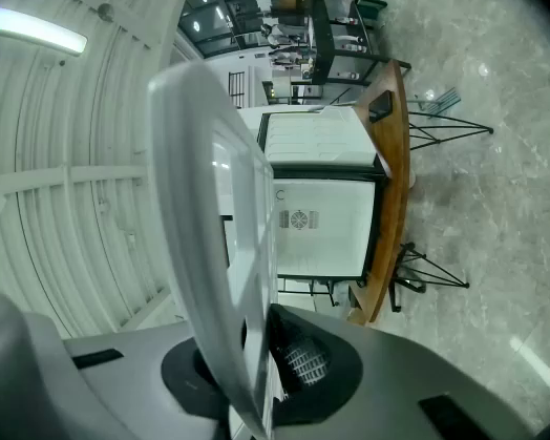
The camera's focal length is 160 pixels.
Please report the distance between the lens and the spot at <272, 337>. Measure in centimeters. 9.0 centimeters.
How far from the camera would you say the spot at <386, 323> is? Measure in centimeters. 125.5 centimeters.
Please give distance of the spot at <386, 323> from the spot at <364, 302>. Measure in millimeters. 1219 millimeters.
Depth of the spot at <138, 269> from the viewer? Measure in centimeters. 148.4 centimeters.
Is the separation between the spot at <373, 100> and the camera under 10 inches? No.
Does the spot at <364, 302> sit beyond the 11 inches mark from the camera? Yes.
